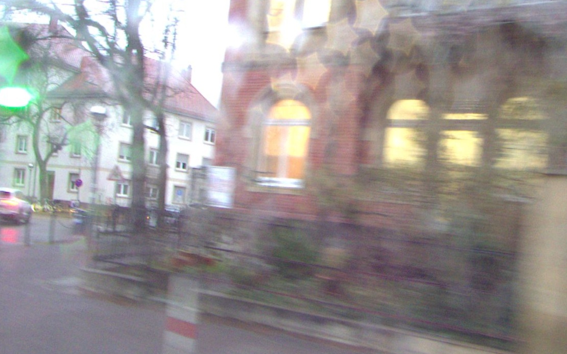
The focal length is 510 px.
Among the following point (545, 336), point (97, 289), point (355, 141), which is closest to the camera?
point (545, 336)

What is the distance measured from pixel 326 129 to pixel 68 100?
1639 inches

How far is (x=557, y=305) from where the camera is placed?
455 cm

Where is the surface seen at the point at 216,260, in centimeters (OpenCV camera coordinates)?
(-129, 155, 976)

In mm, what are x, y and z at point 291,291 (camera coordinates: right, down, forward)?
(128, 1617, 7309)

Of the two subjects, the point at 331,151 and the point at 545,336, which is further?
the point at 331,151

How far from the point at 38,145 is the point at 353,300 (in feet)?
137

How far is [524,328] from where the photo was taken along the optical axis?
496 cm

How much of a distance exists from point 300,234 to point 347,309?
8.48 feet

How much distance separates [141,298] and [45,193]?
132 feet

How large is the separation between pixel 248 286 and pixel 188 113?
43.9 metres

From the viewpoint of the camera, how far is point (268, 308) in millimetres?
6218

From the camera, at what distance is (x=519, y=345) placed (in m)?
4.86

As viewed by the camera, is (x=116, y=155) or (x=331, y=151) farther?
(x=116, y=155)

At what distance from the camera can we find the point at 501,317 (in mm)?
5257

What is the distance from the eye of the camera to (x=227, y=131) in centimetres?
1425

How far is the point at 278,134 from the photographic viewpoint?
553 inches

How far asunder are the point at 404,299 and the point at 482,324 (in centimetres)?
160

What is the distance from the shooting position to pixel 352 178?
9955mm

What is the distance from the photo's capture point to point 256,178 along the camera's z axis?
37.5 feet

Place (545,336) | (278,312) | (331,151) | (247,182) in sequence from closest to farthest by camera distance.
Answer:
(545,336) → (278,312) → (331,151) → (247,182)

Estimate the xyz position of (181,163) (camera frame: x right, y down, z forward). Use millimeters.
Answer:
(-9690, -1145, 50002)
